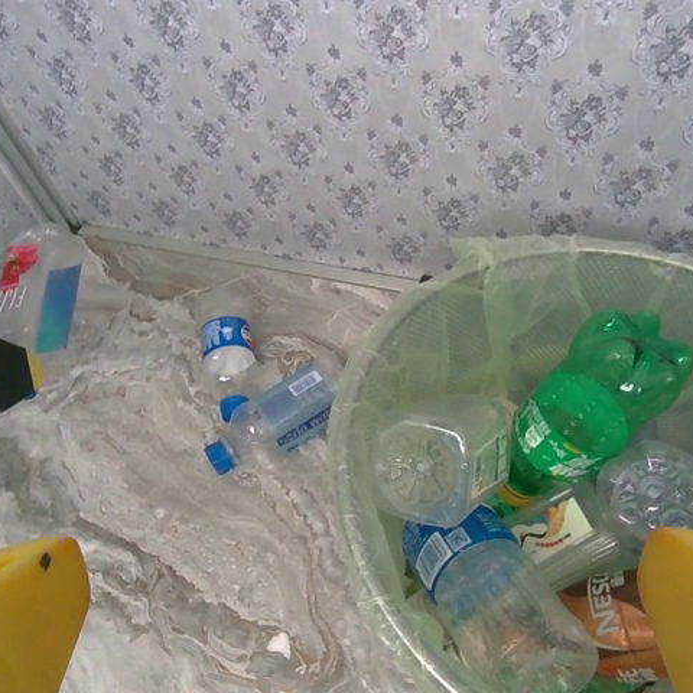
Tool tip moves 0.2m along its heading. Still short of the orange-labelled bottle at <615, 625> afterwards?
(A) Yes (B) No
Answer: B
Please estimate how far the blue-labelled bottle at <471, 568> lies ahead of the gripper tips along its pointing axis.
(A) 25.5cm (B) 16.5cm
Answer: B
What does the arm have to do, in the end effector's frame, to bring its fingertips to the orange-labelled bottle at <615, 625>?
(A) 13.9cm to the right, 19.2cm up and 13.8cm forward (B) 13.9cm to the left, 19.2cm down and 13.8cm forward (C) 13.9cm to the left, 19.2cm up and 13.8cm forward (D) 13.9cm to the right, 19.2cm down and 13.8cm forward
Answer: D
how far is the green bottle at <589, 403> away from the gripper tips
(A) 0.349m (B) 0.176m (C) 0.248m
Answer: C
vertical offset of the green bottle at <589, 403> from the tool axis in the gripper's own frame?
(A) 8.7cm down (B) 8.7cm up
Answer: A
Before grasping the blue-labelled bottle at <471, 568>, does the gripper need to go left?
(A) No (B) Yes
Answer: A
